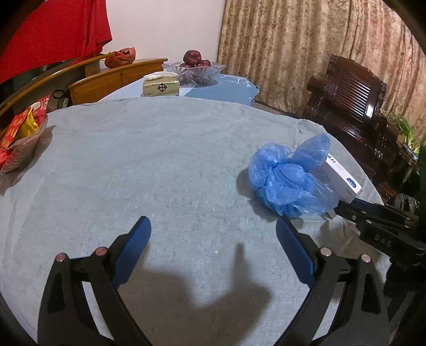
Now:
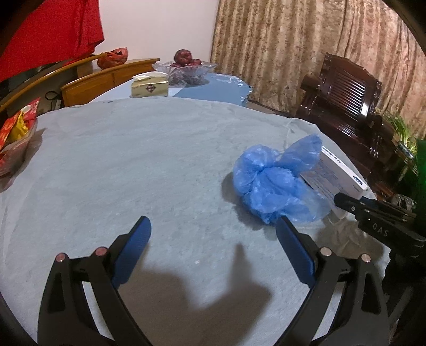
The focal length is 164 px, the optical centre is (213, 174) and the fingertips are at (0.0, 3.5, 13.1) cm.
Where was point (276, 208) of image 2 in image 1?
[289, 200]
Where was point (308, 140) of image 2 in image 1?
[317, 138]
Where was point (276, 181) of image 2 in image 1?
[289, 176]
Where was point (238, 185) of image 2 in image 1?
[254, 180]
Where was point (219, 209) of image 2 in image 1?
[235, 203]
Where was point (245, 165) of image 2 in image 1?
[260, 161]
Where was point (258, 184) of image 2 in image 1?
[272, 179]
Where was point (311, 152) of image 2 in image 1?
[321, 150]
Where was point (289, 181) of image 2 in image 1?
[300, 176]
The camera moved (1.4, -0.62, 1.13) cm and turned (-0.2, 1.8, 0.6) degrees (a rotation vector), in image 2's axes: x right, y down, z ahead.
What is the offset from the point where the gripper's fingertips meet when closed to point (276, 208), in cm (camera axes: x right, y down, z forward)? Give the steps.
Same point in image 1: (289, 200)
Lens distortion: too large to triangulate
Depth ≈ 14.5 cm
Right of the camera ≈ 5.9 cm
Down from the camera ≈ 3.2 cm
Offset = (right, down, depth) - fingertips = (5.9, 3.2, 14.5) - (0.0, 3.5, 13.1) = (5.9, -0.3, 1.4) cm
Between the fingers? no
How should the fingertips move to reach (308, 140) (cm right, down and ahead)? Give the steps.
Same point in image 1: (317, 138)
Lens distortion: too large to triangulate
Depth ≈ 14.4 cm
Right of the camera ≈ 9.6 cm
Down from the camera ≈ -3.5 cm
Offset = (right, down, depth) - fingertips = (9.6, -3.5, 14.4) - (0.0, 3.5, 13.1) = (9.6, -7.0, 1.3) cm
Between the fingers? no
